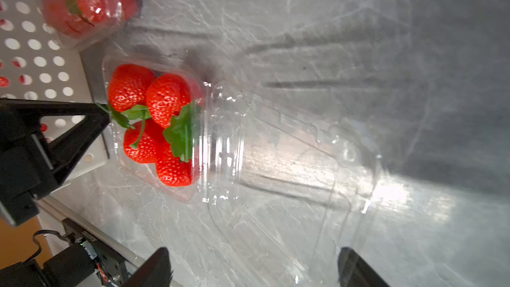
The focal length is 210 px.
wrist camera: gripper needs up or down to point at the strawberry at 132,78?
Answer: up
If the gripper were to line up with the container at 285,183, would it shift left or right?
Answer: right
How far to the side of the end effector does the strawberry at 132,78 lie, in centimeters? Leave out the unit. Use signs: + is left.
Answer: 9.6
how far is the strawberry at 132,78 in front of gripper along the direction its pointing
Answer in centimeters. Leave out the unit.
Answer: 10.3
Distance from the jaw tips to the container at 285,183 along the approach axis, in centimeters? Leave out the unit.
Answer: 6.4
